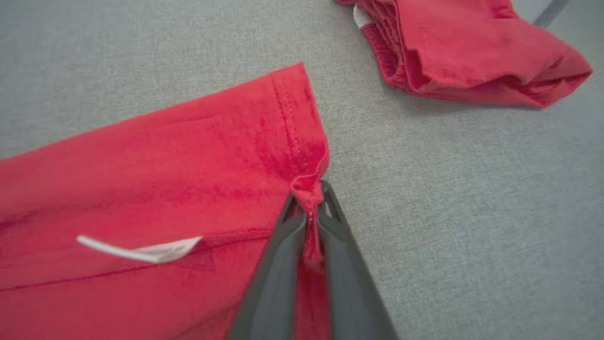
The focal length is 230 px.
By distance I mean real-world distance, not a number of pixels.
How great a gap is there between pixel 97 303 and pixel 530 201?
0.814 feet

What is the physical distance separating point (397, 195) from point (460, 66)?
0.270 feet

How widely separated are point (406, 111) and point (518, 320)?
0.135 metres

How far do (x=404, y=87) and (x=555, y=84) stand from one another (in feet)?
0.388

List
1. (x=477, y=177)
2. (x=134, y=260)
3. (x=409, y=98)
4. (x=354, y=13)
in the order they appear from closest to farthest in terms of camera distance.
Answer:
(x=134, y=260) < (x=477, y=177) < (x=409, y=98) < (x=354, y=13)

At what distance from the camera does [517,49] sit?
14.2 cm

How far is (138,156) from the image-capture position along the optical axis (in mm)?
127

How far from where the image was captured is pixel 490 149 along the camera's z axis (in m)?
0.152

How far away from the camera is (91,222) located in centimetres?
12.3

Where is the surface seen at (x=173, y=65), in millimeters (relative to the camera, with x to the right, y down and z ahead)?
(-94, -75, 168)

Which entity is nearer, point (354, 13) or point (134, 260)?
point (134, 260)

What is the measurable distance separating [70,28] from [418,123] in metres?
0.291

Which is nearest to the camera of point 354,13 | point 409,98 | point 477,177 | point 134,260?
point 134,260

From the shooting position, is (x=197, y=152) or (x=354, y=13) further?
(x=354, y=13)

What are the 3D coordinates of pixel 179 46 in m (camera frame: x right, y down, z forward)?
(-0.094, -0.094, 0.176)

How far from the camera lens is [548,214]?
13.8 cm

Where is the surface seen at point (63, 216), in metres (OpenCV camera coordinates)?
(-0.132, 0.027, 0.122)

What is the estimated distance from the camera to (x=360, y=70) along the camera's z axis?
17.3cm

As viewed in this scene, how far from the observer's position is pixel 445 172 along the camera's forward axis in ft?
0.473

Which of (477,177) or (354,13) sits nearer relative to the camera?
(477,177)

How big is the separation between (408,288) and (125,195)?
16.0 centimetres

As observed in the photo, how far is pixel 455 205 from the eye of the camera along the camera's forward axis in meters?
0.137

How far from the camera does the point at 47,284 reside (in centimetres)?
11.0
